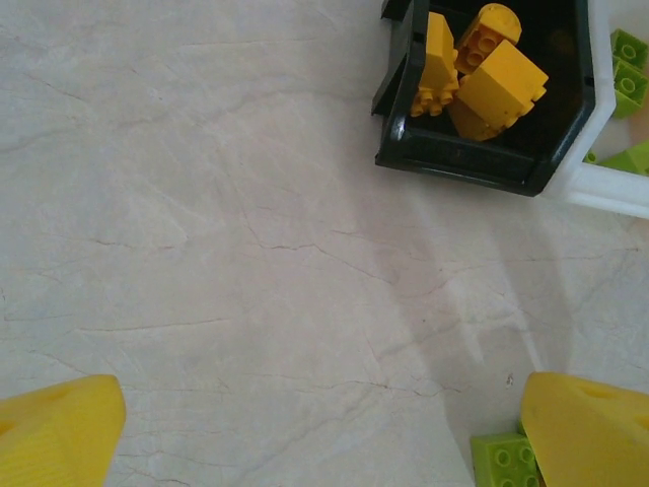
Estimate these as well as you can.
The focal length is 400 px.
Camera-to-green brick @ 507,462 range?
23.8 cm
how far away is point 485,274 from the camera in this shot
28.7 cm
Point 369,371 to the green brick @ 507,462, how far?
9.7 cm
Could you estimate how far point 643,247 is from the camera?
31.8 cm
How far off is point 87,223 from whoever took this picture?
24.7 cm
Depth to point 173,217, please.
25.7 cm
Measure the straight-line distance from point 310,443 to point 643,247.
30.2 cm
